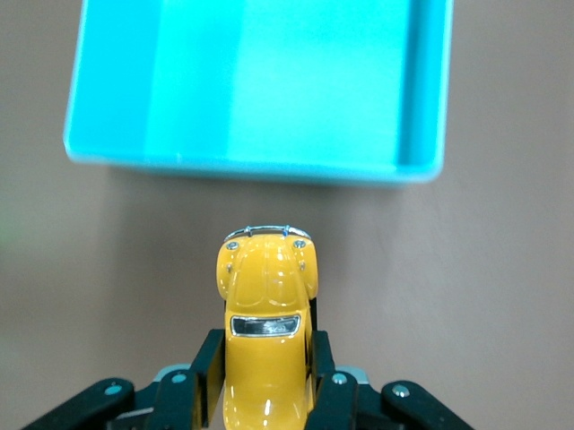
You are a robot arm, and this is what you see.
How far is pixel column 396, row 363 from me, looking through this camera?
roughly 340 millimeters
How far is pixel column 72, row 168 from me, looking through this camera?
roughly 427 millimeters
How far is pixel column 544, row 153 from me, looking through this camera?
roughly 326 millimeters
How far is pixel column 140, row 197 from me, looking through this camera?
roughly 406 millimeters
